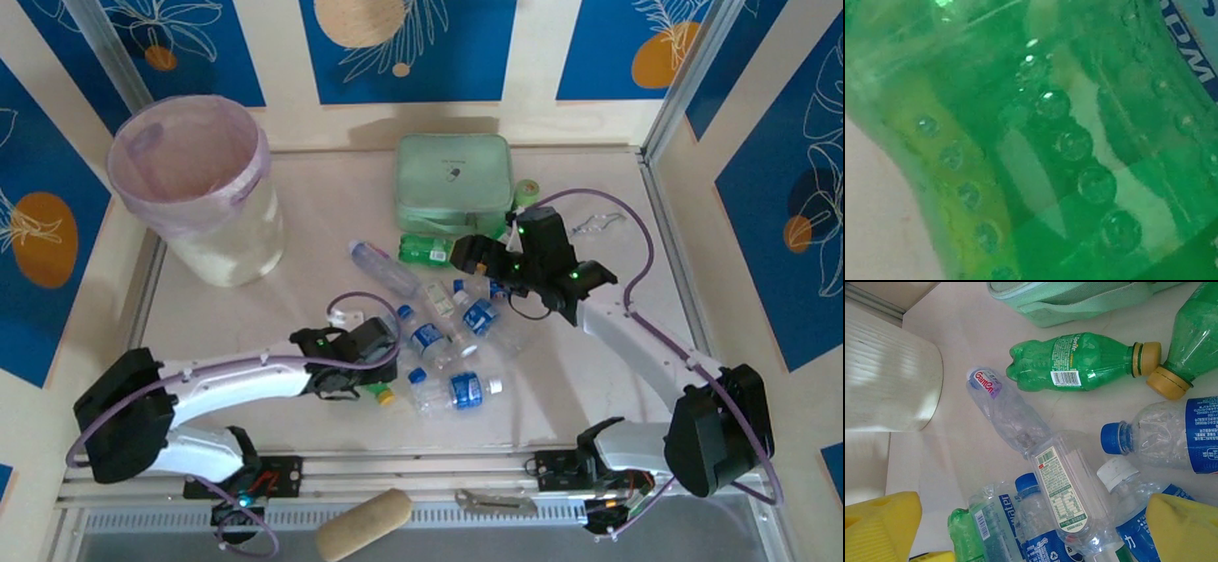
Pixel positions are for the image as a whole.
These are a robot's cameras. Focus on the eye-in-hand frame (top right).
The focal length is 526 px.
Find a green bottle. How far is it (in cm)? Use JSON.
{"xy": [1050, 156], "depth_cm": 7.5}
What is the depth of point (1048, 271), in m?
0.075
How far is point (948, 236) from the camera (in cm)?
8.3
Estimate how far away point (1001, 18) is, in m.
0.076
